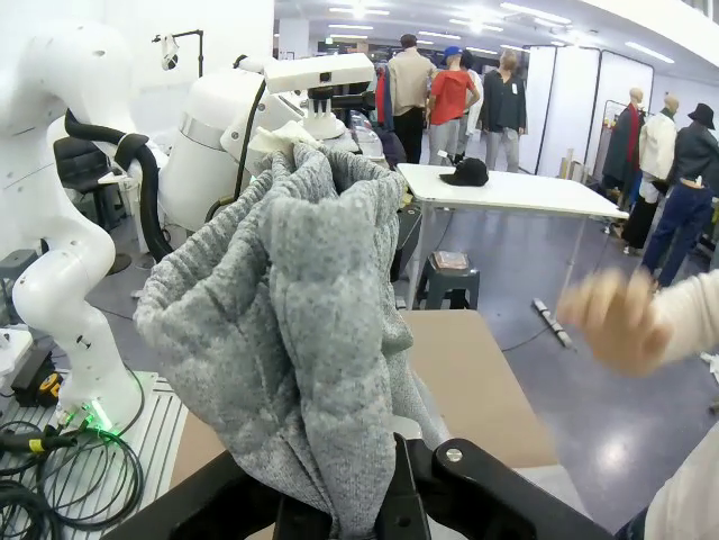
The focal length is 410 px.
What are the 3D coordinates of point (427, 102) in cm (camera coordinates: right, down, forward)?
(67.4, -177.1, 372.7)

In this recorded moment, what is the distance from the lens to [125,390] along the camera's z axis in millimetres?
727

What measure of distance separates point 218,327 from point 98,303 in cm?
284.0

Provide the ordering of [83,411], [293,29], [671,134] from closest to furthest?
[83,411], [671,134], [293,29]

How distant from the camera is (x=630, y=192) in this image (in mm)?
3421

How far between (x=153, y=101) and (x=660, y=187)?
15.858 ft

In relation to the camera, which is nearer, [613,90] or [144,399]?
[144,399]

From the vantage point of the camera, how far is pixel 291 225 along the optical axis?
6.8cm

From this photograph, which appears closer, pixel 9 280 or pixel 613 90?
pixel 9 280

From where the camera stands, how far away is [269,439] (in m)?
0.079

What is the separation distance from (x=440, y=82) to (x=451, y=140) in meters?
0.583

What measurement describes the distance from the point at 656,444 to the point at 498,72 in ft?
12.528

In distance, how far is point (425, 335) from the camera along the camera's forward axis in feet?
2.745

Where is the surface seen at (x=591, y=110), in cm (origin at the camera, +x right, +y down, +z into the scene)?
(297.7, -219.6, 430.7)

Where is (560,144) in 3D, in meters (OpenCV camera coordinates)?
(2.803, -1.921, 4.993)

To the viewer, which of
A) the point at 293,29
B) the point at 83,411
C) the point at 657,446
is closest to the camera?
the point at 83,411

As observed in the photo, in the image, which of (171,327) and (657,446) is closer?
(171,327)

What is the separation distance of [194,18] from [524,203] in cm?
340.9

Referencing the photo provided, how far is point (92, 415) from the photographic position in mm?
662

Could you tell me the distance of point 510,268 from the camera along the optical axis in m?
3.048

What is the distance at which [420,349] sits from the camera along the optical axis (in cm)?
79.7

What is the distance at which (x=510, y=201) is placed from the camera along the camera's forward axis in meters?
1.739

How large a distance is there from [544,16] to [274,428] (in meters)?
6.266
